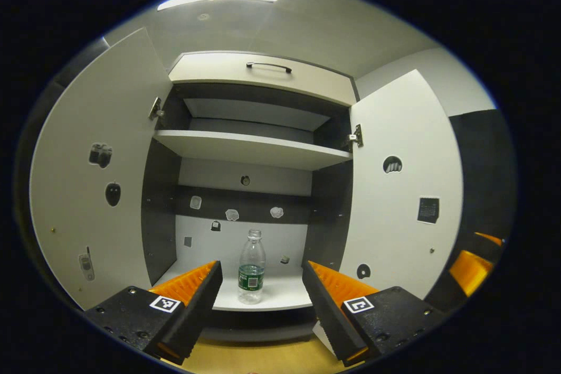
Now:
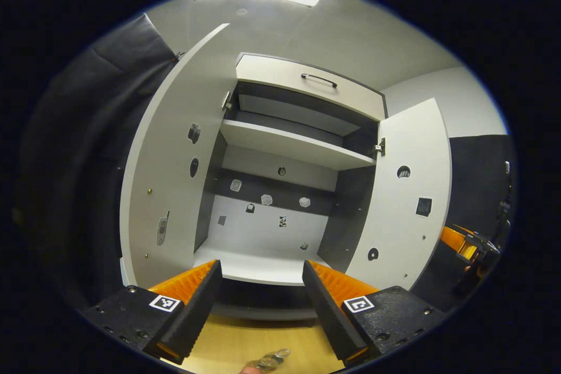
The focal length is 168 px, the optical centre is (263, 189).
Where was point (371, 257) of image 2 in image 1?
[361, 275]
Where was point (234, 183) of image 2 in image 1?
[193, 200]
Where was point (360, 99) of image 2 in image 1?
[323, 82]
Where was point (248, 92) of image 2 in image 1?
[193, 95]
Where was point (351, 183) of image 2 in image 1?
[326, 184]
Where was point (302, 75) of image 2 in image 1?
[248, 64]
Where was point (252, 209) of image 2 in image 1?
[217, 227]
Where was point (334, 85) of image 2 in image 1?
[288, 70]
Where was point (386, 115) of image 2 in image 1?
[357, 98]
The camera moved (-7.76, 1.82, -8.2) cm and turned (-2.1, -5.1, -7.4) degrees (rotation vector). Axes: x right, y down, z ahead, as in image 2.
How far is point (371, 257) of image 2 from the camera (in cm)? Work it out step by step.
Same point in image 1: (361, 275)
Lens distortion: too large to triangulate
Estimated depth ≈ 32.9 cm
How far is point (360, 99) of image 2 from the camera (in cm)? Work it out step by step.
Same point in image 1: (323, 82)
Lens distortion: too large to triangulate
Estimated depth ≈ 39.6 cm
